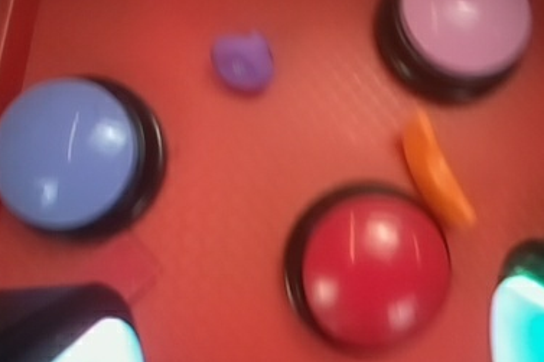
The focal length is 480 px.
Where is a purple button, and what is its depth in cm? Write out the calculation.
Pixel: (67, 157)
Edge pixels: (9, 209), (118, 100)
Size in pixels = √((118 − 9)² + (209 − 100)²) = 154 px
Real size ≈ 7.3 cm
Depth = focal length × real size / size in pixels = 480 × 7.3 / 154 = 22.8 cm
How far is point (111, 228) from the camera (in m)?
0.241
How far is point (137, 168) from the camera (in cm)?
23.3
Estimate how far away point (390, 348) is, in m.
0.248
